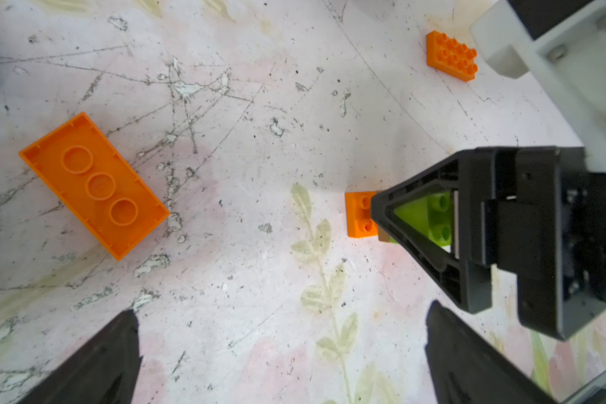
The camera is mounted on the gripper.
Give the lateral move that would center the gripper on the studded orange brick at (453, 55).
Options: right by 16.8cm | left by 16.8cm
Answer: right by 16.8cm
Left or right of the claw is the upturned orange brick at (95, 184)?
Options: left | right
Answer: left
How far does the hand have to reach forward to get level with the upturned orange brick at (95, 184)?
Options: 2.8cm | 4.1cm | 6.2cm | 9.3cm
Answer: 6.2cm
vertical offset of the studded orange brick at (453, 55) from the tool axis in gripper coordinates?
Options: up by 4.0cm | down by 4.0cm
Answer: up by 4.0cm
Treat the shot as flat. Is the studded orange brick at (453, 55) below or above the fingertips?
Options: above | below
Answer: above
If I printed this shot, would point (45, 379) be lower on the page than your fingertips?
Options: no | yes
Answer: yes
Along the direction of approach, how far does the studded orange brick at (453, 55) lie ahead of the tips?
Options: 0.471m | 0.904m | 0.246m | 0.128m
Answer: 0.246m
